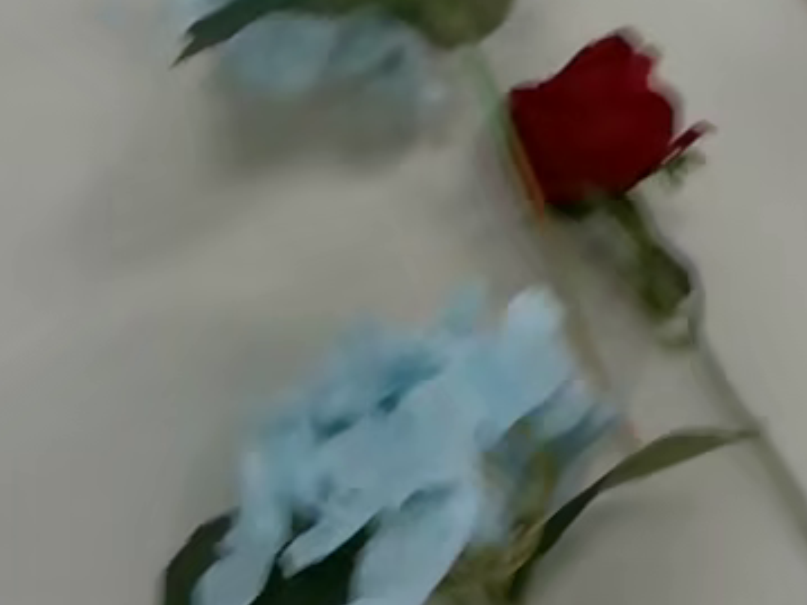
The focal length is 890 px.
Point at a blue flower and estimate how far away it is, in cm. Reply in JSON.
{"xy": [446, 439], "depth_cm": 23.5}
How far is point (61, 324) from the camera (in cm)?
28.4
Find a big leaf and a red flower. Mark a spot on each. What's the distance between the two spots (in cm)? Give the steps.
Big leaf: at (686, 446), depth ~ 39.4 cm
Red flower: at (608, 120), depth ~ 37.2 cm
Offset across the image ~ 14.6 cm
Depth offset = 39.4 - 37.2 = 2.2 cm
Distance = sqrt(offset across the image**2 + depth offset**2) = sqrt(14.6**2 + 2.2**2) = 14.8 cm
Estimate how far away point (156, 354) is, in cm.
29.8
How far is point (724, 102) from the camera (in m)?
0.514
